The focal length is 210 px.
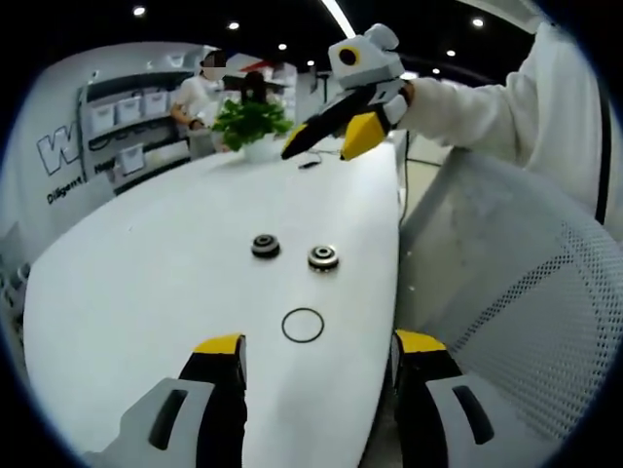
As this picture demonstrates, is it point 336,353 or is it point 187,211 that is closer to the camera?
point 336,353

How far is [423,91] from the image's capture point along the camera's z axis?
19.0cm

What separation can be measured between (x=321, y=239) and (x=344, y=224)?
0.217ft

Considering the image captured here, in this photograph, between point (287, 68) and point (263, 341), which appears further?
point (287, 68)

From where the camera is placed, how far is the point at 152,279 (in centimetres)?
24.0

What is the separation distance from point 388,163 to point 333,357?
35.92 inches

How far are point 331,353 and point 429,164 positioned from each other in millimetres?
5949

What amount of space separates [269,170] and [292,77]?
4504 millimetres

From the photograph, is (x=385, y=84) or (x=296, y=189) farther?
(x=296, y=189)

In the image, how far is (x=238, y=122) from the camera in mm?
718

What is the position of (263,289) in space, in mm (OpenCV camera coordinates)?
(-66, 60, 244)

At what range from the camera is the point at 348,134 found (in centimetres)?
14.9

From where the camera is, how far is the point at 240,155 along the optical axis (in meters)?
1.075

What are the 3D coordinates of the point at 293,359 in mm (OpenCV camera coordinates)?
(-22, 111, 169)

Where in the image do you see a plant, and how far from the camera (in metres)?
(251,119), 0.718 metres

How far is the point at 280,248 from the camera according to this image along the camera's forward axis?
317 millimetres

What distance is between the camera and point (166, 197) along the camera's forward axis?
543 millimetres

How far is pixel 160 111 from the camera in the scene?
138.7 cm
